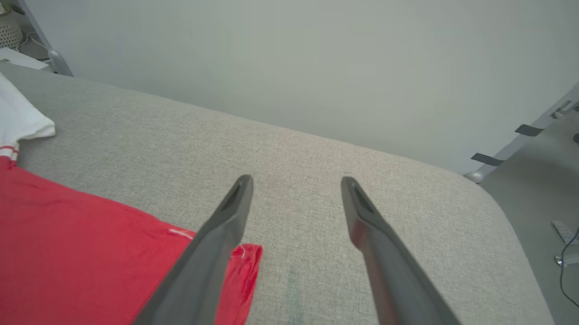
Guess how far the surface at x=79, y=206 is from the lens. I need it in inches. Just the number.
7.9
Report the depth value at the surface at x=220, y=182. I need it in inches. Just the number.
9.8
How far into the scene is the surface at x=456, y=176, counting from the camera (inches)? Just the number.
13.8
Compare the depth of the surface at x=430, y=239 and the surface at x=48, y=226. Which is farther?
surface at x=430, y=239
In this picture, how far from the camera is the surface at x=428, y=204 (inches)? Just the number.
11.0
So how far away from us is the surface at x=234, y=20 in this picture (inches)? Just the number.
16.2
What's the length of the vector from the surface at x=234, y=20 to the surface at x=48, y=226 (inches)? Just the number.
16.0
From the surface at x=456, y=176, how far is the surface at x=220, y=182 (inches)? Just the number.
14.1
